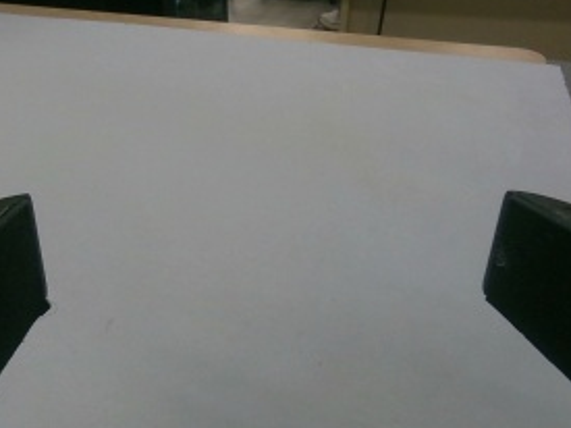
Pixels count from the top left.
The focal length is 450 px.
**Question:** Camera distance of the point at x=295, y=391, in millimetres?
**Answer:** Its depth is about 147 millimetres.

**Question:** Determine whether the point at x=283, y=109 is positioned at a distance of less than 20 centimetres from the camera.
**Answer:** No.

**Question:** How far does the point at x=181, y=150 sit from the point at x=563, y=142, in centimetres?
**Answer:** It's about 22.0 centimetres.

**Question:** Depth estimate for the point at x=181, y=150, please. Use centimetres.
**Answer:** Maybe 26.5 centimetres.

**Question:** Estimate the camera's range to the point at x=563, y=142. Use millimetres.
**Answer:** It's 277 millimetres away.

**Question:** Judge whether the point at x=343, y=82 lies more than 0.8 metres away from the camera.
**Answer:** No.

